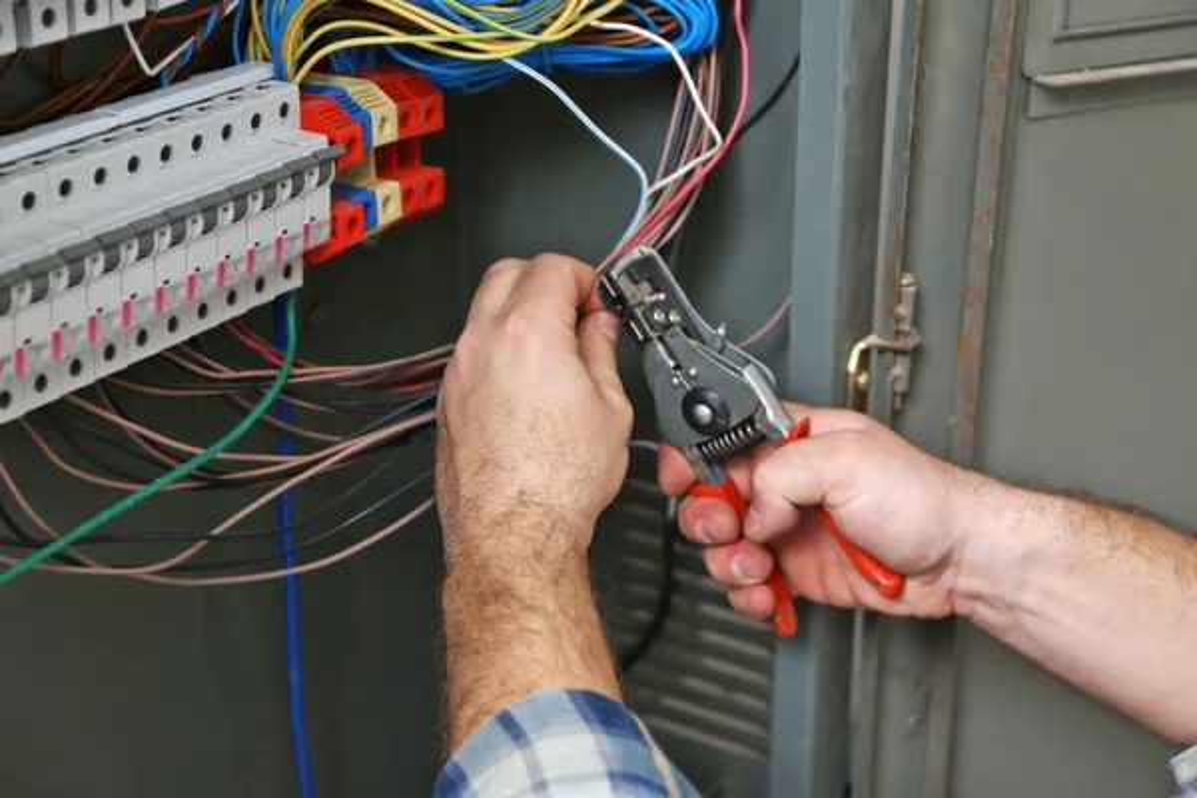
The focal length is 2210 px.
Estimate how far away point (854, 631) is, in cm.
104.1
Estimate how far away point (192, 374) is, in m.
0.979
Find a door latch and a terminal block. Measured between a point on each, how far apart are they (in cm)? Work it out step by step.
Door latch: at (890, 346), depth ~ 98.9 cm
Terminal block: at (376, 150), depth ~ 99.6 cm
Offset in the image plane ~ 24.7 cm
Depth offset = 99.6 - 98.9 = 0.7 cm
Straight-line distance = sqrt(offset in the image plane**2 + depth offset**2) = sqrt(24.7**2 + 0.7**2) = 24.7 cm
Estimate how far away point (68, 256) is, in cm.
83.5
